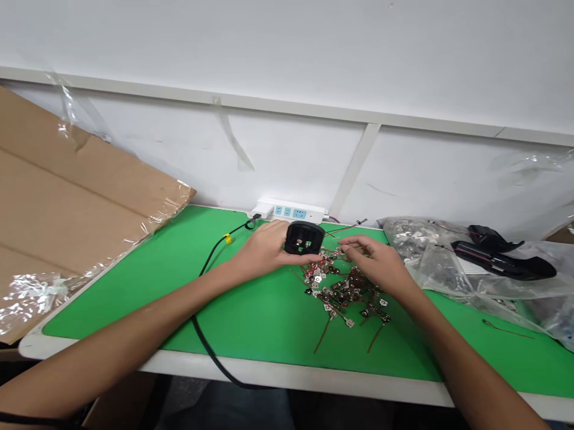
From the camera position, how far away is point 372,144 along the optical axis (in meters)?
0.375

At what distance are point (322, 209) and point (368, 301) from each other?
0.275 m

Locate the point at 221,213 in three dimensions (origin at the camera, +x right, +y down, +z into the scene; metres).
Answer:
(-0.173, -0.005, 0.510)

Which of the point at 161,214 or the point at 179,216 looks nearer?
the point at 161,214

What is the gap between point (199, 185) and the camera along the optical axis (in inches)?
20.58

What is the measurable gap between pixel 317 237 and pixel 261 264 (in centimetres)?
10.1

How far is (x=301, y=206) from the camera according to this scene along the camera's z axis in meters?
0.486

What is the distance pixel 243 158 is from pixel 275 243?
0.941ft

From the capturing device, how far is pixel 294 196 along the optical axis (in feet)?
1.658

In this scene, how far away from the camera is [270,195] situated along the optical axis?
510 millimetres

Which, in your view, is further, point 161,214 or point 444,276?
point 161,214

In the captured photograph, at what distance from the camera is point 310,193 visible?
49.4cm

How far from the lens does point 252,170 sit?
45.8cm

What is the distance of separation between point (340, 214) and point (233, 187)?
0.315m

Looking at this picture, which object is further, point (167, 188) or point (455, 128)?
point (167, 188)

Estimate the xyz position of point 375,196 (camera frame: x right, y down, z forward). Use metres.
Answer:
(0.234, -0.064, 0.488)

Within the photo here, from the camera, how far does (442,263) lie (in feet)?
1.201

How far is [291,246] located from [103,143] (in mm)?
464

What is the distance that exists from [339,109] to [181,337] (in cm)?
52.4

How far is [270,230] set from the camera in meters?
0.303

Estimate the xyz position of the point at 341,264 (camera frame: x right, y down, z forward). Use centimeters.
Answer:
(11.4, 13.9, 39.2)
